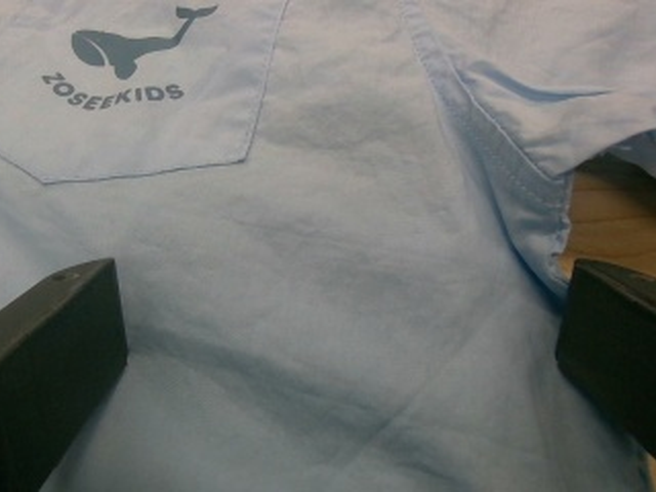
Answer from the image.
The spot at (421, 193) lies at roughly 113 mm from the camera.
The z-distance from the camera to the spot at (357, 447) is 87 mm.
From the lens, the spot at (89, 343) is about 69 mm away.
The estimated distance from the spot at (357, 447) to the spot at (413, 171) is 66 mm.
